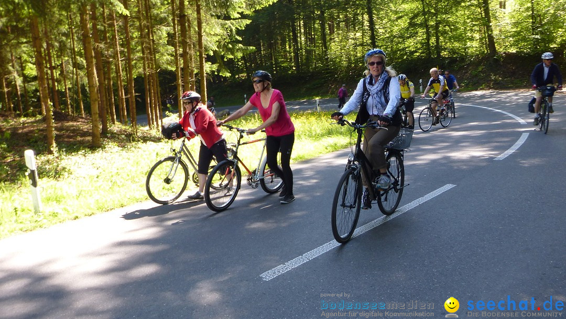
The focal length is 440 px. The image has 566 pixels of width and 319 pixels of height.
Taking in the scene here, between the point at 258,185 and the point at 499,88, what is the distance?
27.8 meters

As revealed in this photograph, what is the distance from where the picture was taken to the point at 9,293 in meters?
4.11

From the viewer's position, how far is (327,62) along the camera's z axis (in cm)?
4481

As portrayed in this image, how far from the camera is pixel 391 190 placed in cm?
587

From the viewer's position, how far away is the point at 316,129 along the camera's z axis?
16.1 metres

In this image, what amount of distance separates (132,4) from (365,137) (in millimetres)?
18385

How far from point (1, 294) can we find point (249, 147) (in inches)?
362

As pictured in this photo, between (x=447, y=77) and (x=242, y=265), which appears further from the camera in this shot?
(x=447, y=77)

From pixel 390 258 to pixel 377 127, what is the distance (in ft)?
5.02

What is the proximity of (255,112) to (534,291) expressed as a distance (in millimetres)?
31525

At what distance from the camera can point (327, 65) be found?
44875 millimetres

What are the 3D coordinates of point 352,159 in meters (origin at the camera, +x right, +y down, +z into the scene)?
(0.79, 0.00, 5.00)

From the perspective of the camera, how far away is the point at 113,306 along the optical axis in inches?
149

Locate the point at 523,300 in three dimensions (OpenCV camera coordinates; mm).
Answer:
(1929, 1130, 3514)

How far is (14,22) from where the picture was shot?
15.8 metres

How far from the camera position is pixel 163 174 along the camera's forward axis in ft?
23.2

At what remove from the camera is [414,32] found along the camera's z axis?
38125 mm

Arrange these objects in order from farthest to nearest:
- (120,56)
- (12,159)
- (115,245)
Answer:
(120,56) → (12,159) → (115,245)

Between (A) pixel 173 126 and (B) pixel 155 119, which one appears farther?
(B) pixel 155 119

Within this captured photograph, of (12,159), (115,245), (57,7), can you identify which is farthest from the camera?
(12,159)

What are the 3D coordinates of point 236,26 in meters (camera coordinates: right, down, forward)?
(-2.24, -6.34, 20.89)

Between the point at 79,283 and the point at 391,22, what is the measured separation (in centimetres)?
4028
